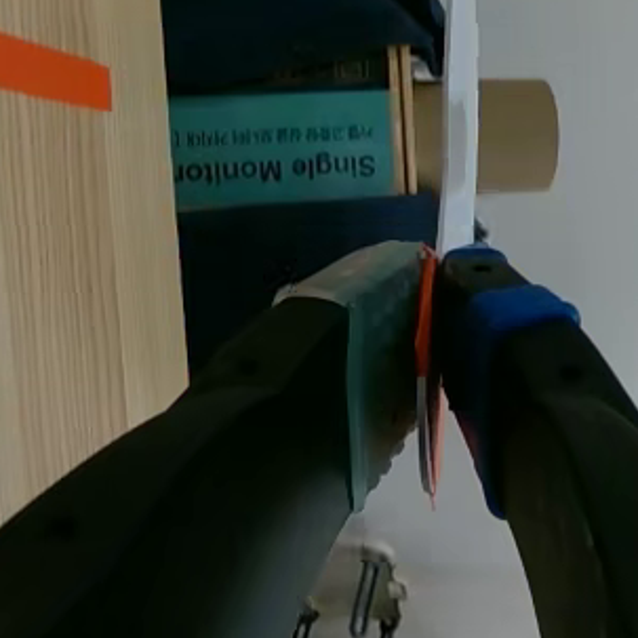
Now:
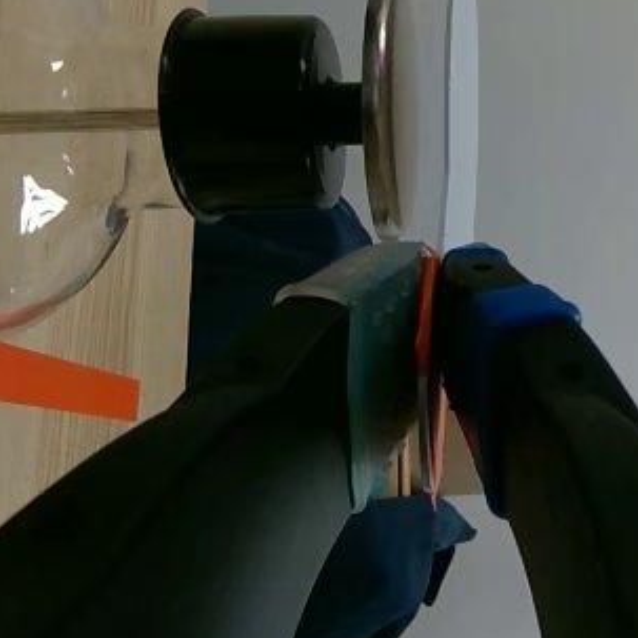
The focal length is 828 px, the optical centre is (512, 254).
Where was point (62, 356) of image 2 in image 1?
[5, 30]
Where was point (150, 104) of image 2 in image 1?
out of view
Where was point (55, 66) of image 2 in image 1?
out of view
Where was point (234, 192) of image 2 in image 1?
moved
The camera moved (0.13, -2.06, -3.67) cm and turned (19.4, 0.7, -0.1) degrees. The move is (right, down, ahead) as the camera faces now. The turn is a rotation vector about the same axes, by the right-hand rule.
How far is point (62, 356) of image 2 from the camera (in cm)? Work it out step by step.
Match in image 1: (5, 30)
Lens distortion: too large to triangulate
Depth by eye ≈ 31.8 cm
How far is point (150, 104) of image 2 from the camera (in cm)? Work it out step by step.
Match in image 1: out of view, so can't triangulate
Depth by eye ≈ 14.0 cm
